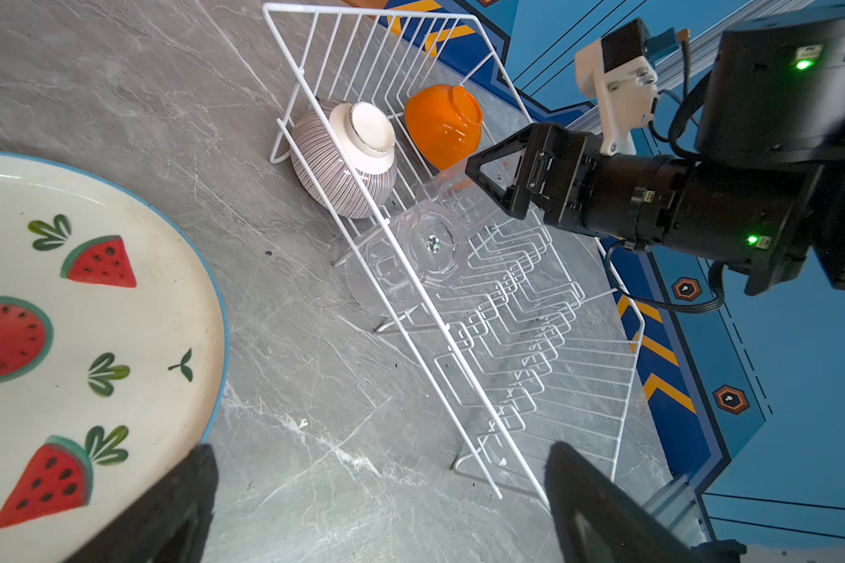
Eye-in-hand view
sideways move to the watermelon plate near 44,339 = 7.0 inches to the left
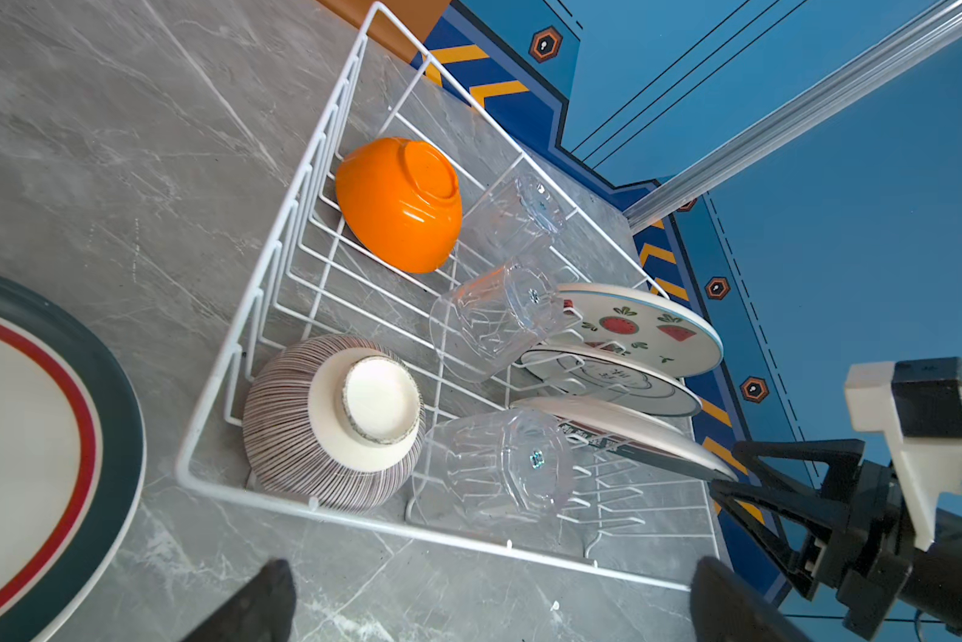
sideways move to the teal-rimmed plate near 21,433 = 8.7 inches to the left
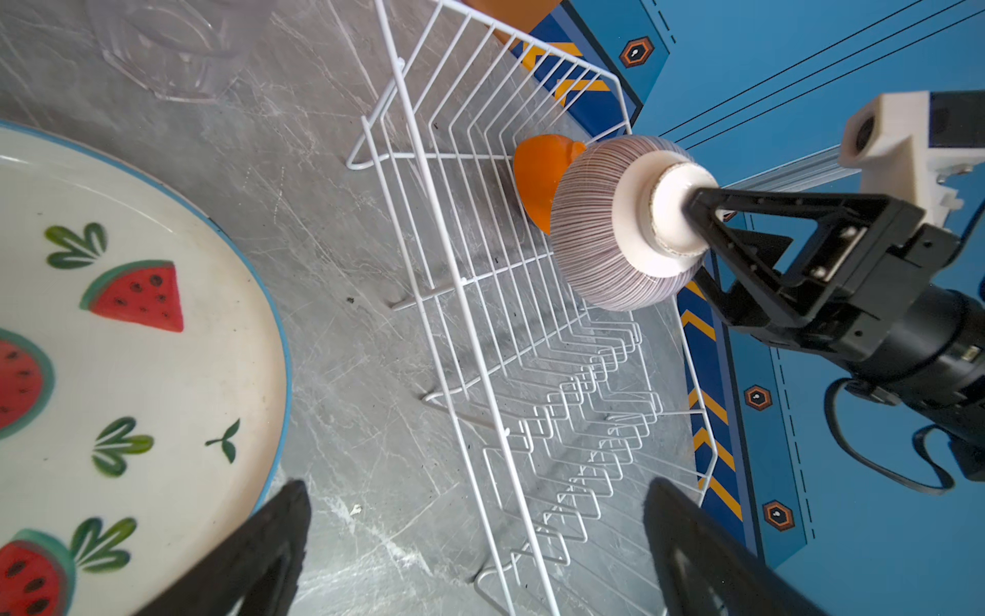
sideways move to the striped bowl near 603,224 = 3.1 inches to the right
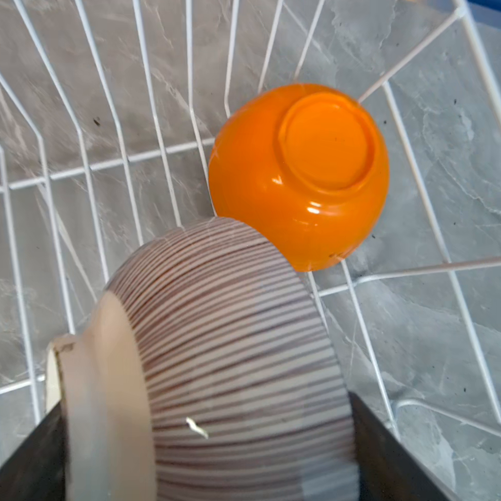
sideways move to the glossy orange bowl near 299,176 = 1.9 inches to the right
